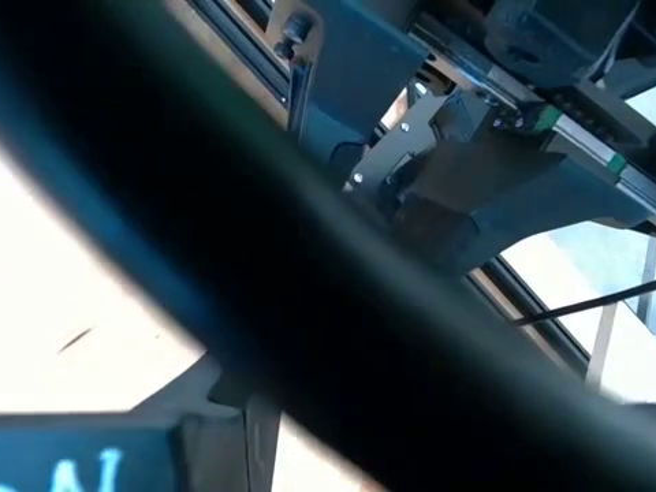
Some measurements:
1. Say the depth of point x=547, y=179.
In this image, the depth of point x=547, y=179 is roughly 4.2 in.
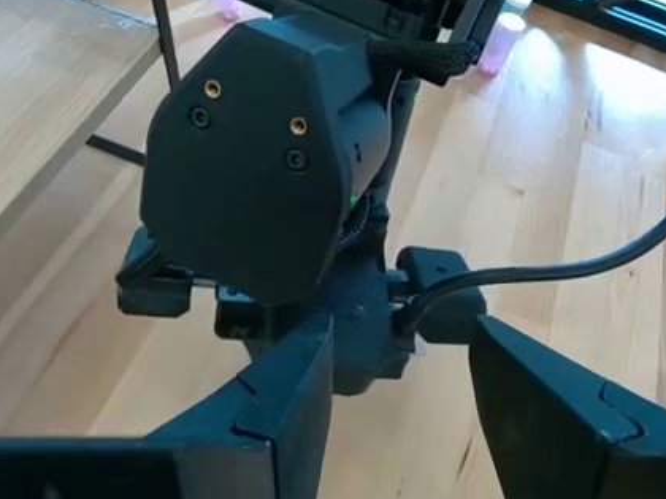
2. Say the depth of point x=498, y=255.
In this image, the depth of point x=498, y=255 is roughly 17.4 in.
